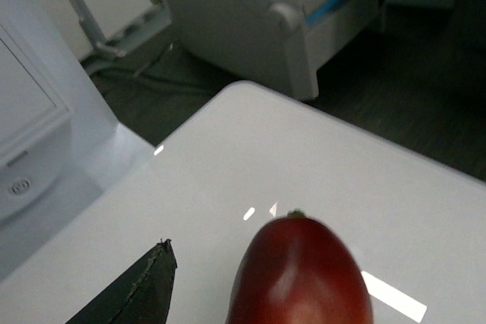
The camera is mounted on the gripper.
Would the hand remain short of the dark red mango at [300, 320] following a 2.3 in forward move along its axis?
no

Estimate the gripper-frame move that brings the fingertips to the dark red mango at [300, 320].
left: 0.3 in / down: 2.4 in / forward: 0.9 in

